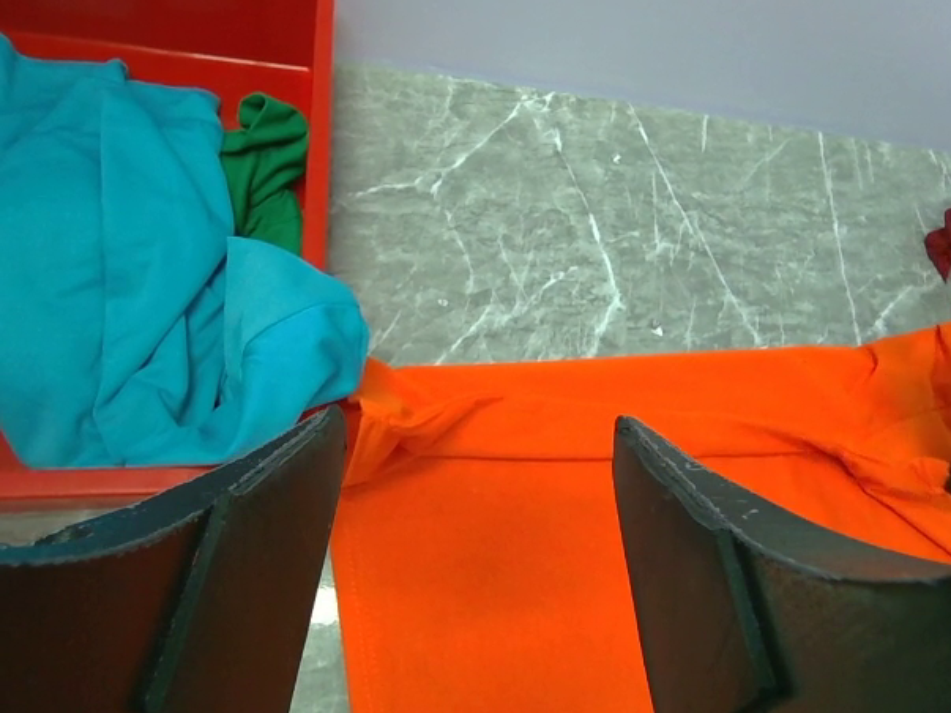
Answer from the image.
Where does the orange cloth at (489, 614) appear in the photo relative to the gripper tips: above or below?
below
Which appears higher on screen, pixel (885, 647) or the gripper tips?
the gripper tips
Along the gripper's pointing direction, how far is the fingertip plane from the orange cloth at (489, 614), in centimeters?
about 3.2 centimetres
